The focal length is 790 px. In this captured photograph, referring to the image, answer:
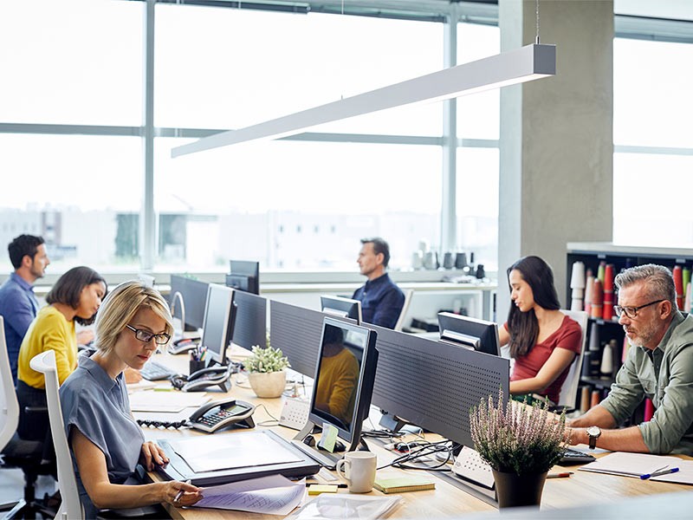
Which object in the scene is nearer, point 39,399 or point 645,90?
point 39,399

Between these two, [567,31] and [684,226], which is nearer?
[567,31]

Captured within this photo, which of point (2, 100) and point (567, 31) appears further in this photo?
point (2, 100)

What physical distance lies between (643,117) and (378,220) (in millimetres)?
2812

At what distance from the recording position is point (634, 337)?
108 inches

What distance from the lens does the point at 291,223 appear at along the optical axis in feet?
23.3

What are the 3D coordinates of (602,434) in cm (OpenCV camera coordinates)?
(82, 56, 251)

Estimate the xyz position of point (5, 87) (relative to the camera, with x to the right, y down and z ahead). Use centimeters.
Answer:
(-275, -139, 633)

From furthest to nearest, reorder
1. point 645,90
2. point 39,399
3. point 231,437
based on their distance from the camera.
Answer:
point 645,90 > point 39,399 > point 231,437

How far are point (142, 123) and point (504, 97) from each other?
314cm

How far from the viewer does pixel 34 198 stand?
21.2ft

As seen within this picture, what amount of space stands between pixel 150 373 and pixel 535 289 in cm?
191

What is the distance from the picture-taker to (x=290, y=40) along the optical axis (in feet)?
23.0

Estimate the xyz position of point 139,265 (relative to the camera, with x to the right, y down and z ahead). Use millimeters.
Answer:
(-1777, 48, 6730)

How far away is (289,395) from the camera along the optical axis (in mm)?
3311

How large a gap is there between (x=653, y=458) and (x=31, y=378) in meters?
2.52

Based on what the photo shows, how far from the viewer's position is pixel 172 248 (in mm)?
6816

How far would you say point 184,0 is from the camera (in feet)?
21.9

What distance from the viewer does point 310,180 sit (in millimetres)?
7129

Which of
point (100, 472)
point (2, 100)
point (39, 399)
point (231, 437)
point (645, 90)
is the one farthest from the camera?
point (645, 90)

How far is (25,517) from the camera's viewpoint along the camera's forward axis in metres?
3.55

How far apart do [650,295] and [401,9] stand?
17.0 feet

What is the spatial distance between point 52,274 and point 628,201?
17.6ft
